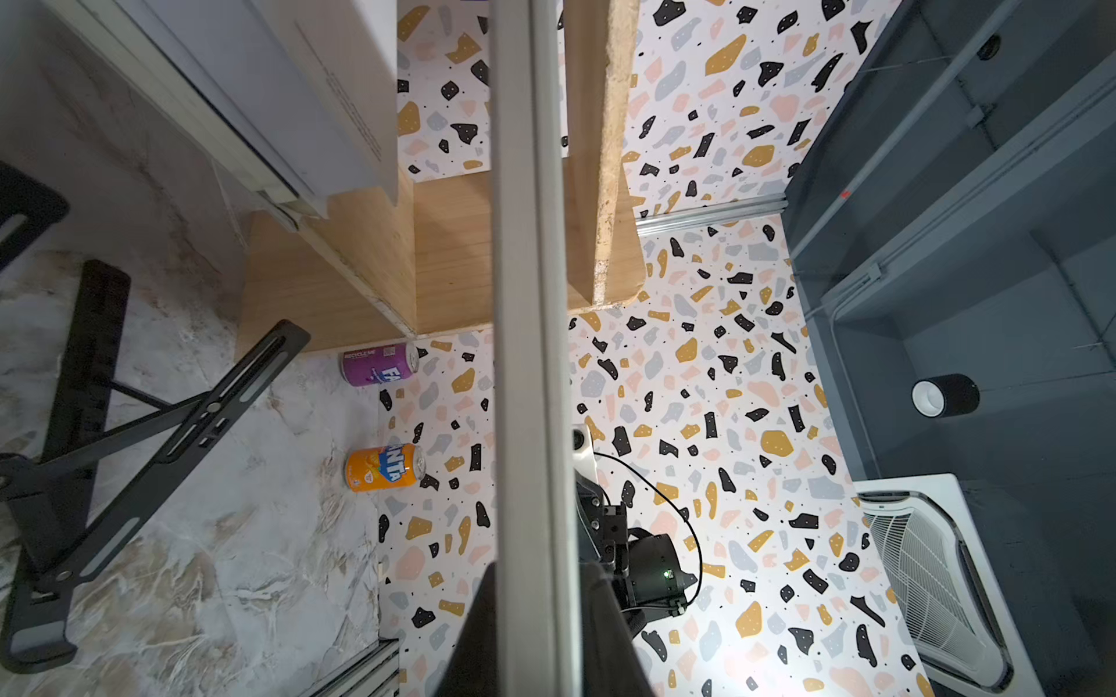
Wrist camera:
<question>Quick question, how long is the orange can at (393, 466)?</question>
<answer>~12.0 centimeters.</answer>
